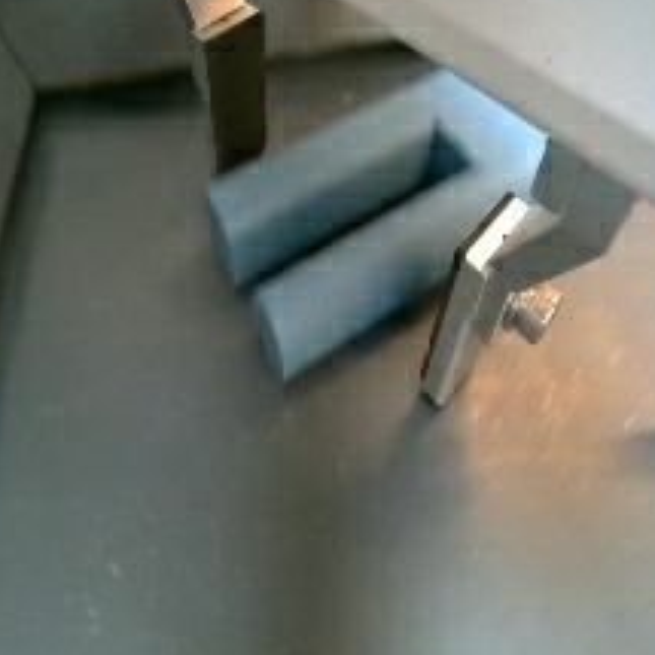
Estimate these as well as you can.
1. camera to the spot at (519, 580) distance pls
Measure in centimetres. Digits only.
11.3
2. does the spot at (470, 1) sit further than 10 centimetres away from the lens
Nope
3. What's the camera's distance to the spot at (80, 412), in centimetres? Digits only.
12.9
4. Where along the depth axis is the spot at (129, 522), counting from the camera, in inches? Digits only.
4.6
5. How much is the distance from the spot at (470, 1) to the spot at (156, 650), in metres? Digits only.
0.111
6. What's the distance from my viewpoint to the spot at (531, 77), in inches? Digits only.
2.5
